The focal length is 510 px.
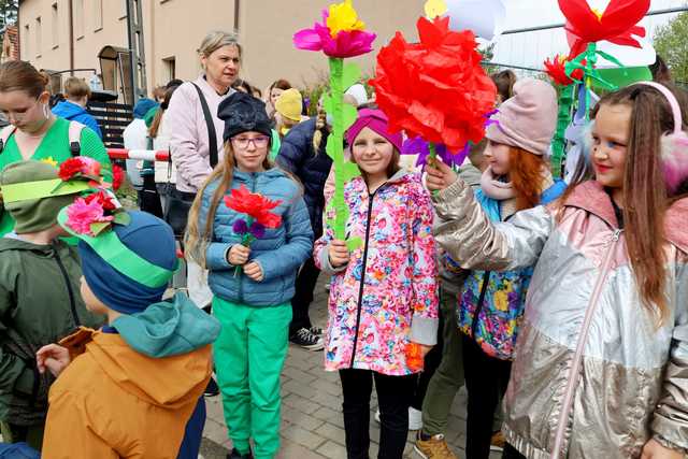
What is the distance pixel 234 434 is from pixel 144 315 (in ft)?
4.82

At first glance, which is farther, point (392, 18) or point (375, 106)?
point (392, 18)

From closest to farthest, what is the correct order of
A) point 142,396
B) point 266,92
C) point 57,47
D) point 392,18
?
point 142,396 < point 266,92 < point 392,18 < point 57,47

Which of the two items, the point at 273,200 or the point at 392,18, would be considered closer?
the point at 273,200

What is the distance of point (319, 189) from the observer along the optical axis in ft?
13.5

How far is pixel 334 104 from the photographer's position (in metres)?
1.87

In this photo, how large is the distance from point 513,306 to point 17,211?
2.01 m

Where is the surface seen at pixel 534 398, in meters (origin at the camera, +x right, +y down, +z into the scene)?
(0.58, 0.51, 1.56)

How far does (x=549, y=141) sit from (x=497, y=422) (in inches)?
63.0

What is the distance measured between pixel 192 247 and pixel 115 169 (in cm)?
98

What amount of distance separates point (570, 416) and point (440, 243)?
620mm

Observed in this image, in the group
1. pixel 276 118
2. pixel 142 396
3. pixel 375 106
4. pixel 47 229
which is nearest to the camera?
pixel 142 396

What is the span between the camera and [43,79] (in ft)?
9.12

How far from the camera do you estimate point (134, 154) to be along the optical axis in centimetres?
432

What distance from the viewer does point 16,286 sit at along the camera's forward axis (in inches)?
72.0

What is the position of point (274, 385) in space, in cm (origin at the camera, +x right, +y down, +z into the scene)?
(-35, 79, 258)

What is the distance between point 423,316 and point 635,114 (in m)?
1.15

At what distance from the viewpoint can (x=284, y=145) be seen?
13.1 feet

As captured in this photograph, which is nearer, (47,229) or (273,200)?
(47,229)

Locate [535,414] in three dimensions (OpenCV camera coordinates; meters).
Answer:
(0.58, 0.56, 1.55)

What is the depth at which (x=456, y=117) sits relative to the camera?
149cm

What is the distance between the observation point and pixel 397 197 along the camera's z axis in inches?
88.8

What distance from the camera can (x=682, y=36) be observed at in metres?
4.66
